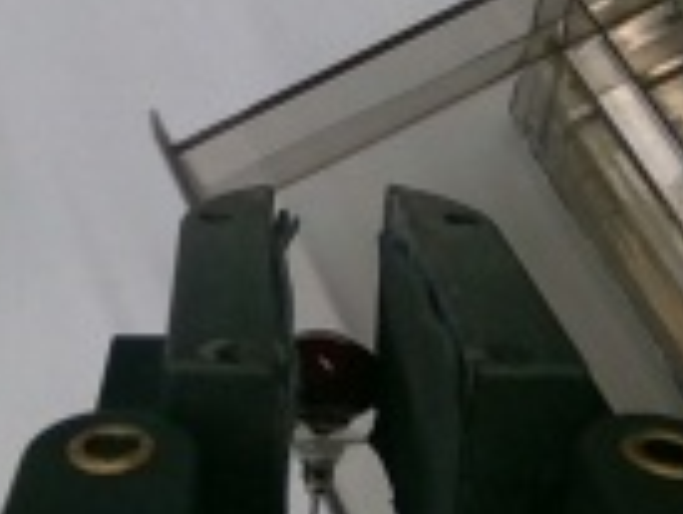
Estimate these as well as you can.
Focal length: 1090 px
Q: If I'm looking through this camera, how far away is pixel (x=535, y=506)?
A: about 7.2 cm
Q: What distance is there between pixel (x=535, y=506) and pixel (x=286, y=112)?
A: about 9.4 cm
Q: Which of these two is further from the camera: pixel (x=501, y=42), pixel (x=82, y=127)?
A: pixel (x=82, y=127)
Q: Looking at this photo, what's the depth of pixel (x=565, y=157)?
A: about 21.0 cm
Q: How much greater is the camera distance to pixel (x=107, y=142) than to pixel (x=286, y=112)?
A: about 6.9 cm
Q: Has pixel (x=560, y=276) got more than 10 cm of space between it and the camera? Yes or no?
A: yes
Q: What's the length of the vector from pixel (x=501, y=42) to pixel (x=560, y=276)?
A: about 5.6 cm
